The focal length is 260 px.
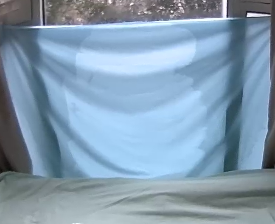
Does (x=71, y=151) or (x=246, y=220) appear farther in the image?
(x=71, y=151)

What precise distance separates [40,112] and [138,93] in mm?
522

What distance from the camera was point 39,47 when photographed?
1.148 meters

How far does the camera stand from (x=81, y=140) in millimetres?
1234

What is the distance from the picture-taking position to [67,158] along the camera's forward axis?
1291 mm

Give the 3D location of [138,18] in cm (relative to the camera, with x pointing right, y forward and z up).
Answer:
(-1.4, 111.1, 41.1)

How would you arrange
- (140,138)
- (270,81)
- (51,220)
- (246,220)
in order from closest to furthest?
1. (246,220)
2. (51,220)
3. (270,81)
4. (140,138)

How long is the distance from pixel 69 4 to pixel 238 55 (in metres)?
0.818

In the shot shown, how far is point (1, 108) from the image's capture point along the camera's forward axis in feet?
3.639

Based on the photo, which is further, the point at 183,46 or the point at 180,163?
the point at 180,163

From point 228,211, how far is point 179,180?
8.68 inches

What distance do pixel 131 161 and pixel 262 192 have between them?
0.617 m

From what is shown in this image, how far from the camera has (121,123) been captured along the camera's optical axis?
116.4 cm

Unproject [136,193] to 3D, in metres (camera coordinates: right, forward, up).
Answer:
(-0.008, 0.888, -0.281)

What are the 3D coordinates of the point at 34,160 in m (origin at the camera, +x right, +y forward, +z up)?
(-0.551, 1.294, -0.225)

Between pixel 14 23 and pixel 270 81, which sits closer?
pixel 270 81

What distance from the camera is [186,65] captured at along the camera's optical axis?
1.052 meters

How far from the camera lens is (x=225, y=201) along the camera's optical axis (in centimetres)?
79.0

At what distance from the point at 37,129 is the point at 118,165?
0.465 metres

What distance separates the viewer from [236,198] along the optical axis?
0.792 meters

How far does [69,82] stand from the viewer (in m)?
1.163

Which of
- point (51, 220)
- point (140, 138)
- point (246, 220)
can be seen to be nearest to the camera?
point (246, 220)

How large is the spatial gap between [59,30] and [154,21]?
42.4 centimetres
